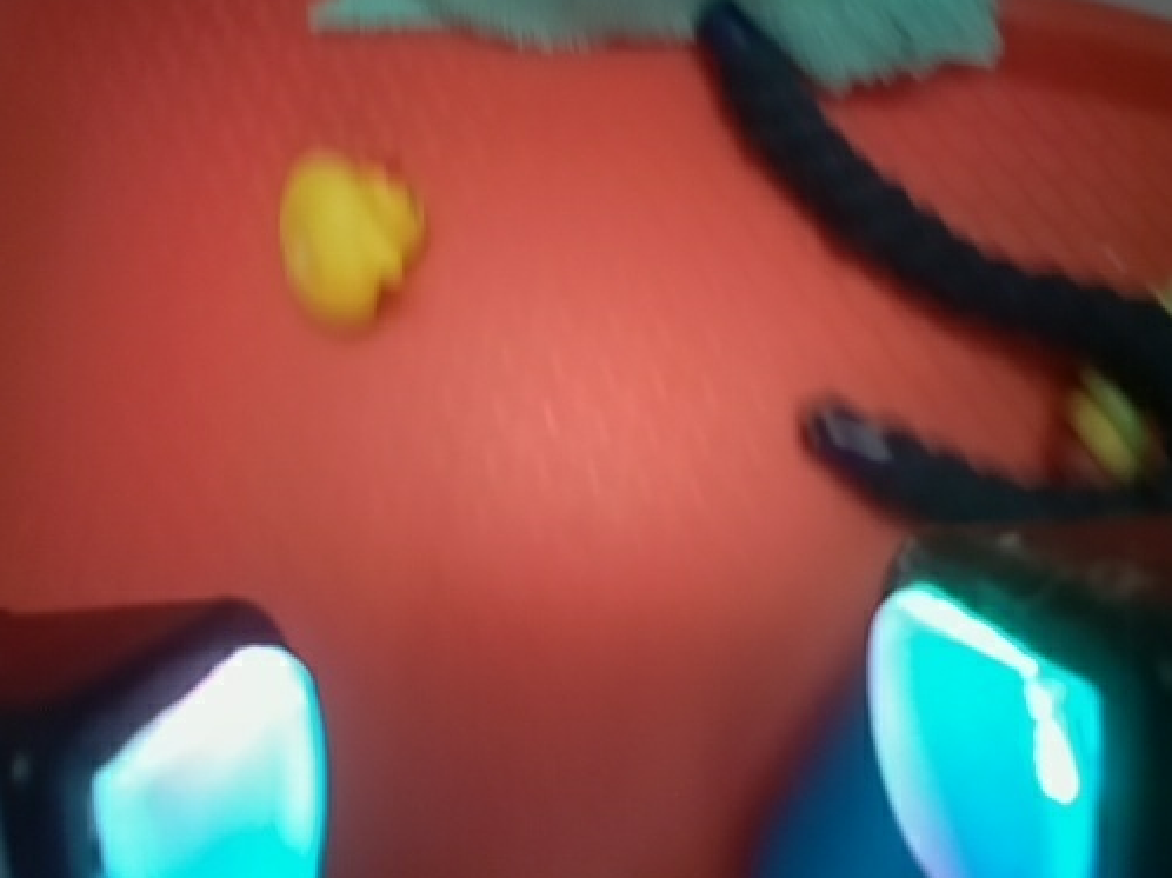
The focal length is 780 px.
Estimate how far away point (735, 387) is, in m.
0.18
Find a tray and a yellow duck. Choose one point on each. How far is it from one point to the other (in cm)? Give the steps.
Tray: at (591, 457), depth ≈ 17.4 cm
Yellow duck: at (347, 231), depth ≈ 15.8 cm
Offset across the image ≈ 6.9 cm
Depth offset = 17.4 - 15.8 = 1.6 cm
Straight-line distance = sqrt(offset across the image^2 + depth offset^2) = sqrt(6.9^2 + 1.6^2) = 7.1 cm
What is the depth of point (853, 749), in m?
0.15
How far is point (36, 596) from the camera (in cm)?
16.3
